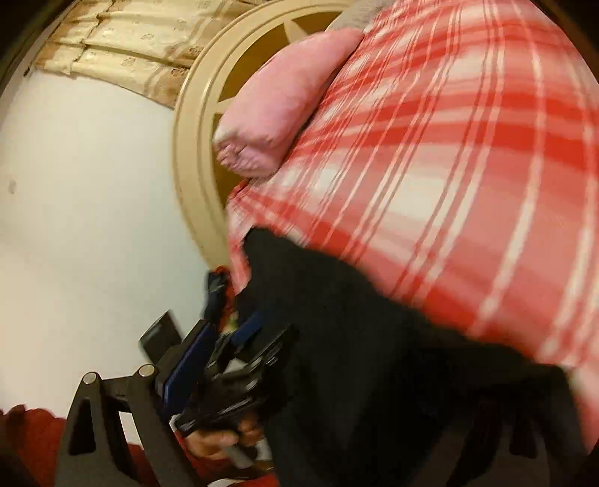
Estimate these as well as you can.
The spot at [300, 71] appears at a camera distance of 0.438 m.
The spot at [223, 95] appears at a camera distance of 0.738 m.
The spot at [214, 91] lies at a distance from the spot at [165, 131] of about 0.293 m.
